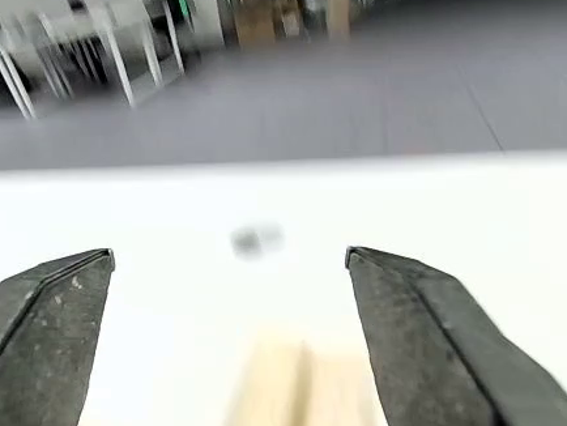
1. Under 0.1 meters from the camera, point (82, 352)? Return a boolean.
true
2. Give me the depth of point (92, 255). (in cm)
approximately 8.7 centimeters
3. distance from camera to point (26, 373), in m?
approximately 0.057 meters
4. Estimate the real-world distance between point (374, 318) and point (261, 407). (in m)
approximately 0.160 meters
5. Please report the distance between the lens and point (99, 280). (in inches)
approximately 3.5 inches
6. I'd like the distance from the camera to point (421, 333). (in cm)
approximately 6.8 centimeters
